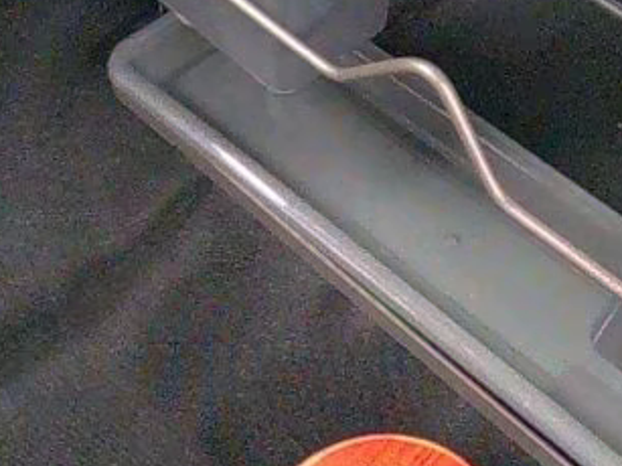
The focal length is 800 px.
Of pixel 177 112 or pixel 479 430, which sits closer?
pixel 479 430

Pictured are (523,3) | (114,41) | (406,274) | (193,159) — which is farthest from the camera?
(523,3)

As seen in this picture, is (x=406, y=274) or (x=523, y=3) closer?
(x=406, y=274)

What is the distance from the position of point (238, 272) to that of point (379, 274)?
0.044 meters

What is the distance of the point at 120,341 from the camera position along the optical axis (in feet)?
0.735

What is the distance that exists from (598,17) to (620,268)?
0.125 m

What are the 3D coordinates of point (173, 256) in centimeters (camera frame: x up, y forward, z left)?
(-0.7, 23.8, 4.1)

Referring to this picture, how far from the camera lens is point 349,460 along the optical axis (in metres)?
0.181

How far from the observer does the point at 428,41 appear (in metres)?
0.299

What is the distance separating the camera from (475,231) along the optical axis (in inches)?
9.46

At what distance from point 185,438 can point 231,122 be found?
0.330 feet

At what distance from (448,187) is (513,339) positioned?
0.179 ft

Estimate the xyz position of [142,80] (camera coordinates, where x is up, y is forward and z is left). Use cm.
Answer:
(4.8, 25.3, 5.3)

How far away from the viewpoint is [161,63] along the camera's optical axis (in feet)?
0.855

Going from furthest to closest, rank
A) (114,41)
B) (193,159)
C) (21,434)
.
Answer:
(114,41) > (193,159) > (21,434)

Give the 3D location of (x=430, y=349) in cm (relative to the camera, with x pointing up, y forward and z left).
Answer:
(-3.2, 21.7, -3.3)

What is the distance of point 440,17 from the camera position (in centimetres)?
30.6

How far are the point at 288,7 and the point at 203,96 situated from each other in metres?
0.076

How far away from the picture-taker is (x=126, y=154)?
0.257m

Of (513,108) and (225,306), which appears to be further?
(513,108)

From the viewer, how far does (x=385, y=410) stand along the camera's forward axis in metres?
0.216

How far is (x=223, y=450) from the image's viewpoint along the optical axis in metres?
0.209

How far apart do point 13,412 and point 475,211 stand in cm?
14.5
